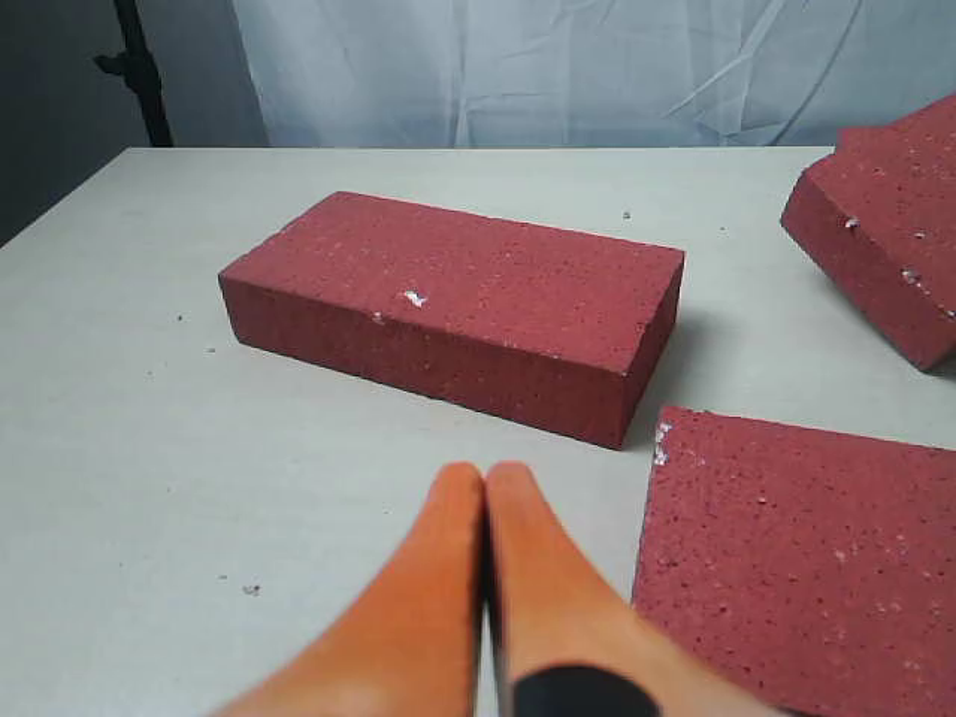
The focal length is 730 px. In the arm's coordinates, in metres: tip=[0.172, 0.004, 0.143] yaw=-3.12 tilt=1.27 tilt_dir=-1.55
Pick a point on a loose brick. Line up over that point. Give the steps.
Loose brick: pixel (456, 306)
Where the gripper would land: below the picture
Gap right in the picture: about -0.013 m
Gap up in the picture: about 0.230 m
Picture right, in the arm's axes = (cos(yaw), sin(yaw)) = (cos(-3.12), sin(-3.12)) = (-1.000, -0.022)
Picture up, in the arm's axes = (-sin(yaw), cos(yaw)) = (0.022, -1.000)
Move = gap right * picture right + gap up * picture up = -0.013 * (-1.000, -0.022) + 0.230 * (0.022, -1.000) = (0.018, -0.230) m
Target = tip + move = (0.172, 0.004) + (0.018, -0.230) = (0.190, -0.226) m
Distance to move = sqrt(0.018^2 + (-0.230)^2) = 0.231 m
Already lined up (within 0.02 m)? 0.231 >= 0.02, so no
